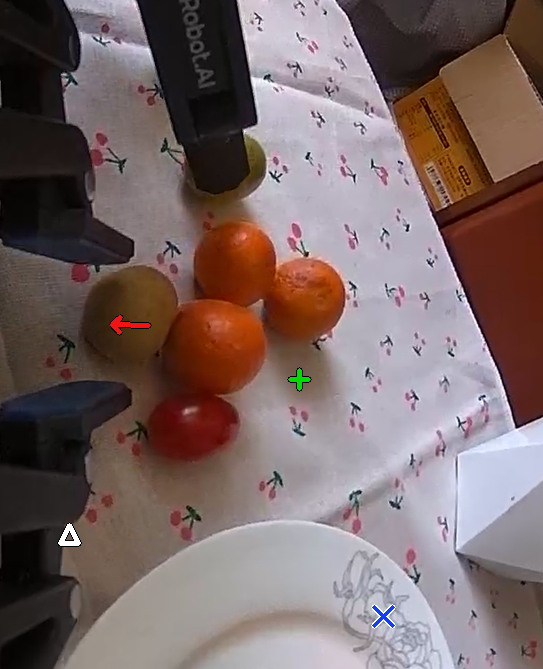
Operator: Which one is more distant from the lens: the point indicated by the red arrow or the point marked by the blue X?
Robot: point marked by the blue X
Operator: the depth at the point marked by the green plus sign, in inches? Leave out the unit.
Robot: 9.4
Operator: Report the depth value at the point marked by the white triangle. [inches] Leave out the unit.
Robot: 6.0
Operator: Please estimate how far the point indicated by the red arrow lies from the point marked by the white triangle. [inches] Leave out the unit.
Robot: 2.3
